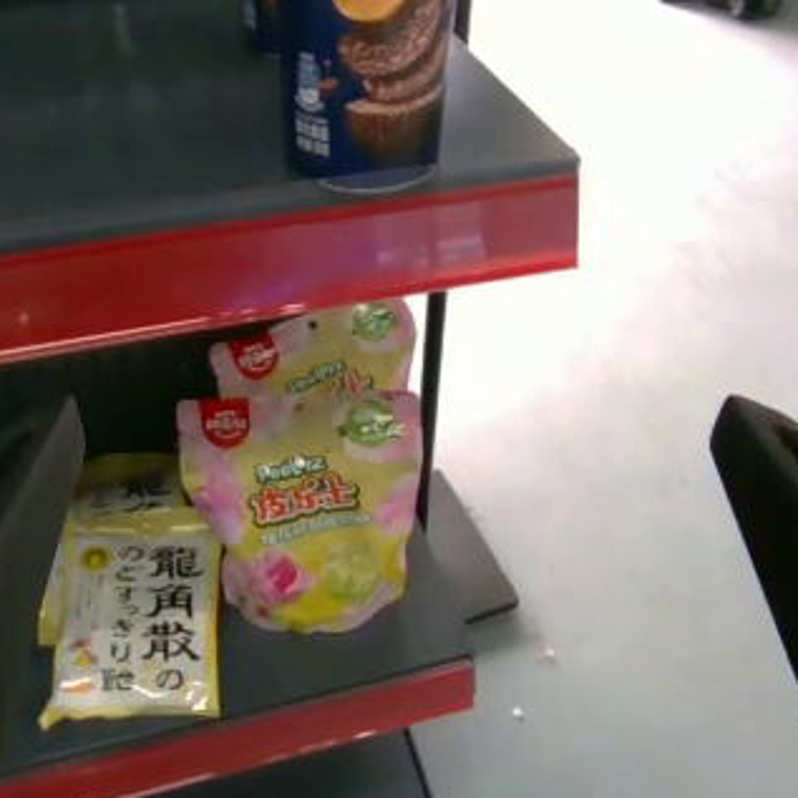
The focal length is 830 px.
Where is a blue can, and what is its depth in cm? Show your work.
Pixel: (363, 46)
Edge pixels: (285, 95), (444, 95)
Size in pixels = 444 - 285 = 159 px
Physical size: about 6.2 cm
Depth = focal length * physical size / size in pixels = 830 * 6.2 / 159 = 32.4 cm
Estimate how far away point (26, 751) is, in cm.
60.6
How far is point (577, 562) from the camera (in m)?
1.332
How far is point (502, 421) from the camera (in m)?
1.549
